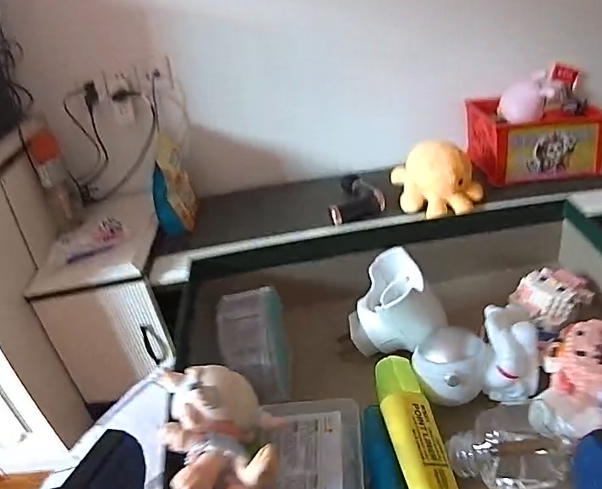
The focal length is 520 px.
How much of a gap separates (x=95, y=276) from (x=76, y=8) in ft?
2.11

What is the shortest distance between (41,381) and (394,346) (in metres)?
0.98

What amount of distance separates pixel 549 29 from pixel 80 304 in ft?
4.28

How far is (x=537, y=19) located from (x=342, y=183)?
2.198ft

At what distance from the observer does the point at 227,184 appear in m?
1.33

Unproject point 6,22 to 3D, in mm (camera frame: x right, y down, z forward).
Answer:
(-746, -561, 1068)

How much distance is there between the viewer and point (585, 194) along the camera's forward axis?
107.1 cm

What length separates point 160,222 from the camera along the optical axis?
1175 mm

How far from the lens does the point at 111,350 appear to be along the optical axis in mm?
1103

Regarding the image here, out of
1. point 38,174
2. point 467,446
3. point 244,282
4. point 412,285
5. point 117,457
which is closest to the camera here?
point 117,457

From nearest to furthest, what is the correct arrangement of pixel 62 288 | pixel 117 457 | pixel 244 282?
pixel 117 457, pixel 244 282, pixel 62 288

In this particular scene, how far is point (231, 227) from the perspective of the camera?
1170 millimetres

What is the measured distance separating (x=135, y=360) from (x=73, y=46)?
2.507 feet

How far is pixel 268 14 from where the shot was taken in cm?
113.4

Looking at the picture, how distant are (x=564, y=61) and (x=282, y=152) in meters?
0.79

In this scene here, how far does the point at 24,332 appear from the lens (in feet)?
3.26

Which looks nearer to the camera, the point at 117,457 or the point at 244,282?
the point at 117,457

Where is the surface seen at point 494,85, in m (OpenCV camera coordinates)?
(0.489, -0.419, 1.240)

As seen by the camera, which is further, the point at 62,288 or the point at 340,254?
the point at 62,288

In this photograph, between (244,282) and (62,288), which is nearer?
(244,282)

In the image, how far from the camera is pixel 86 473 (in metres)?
0.09

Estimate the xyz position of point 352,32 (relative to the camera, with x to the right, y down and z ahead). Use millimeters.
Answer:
(112, -505, 1165)

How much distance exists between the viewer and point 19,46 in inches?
43.43
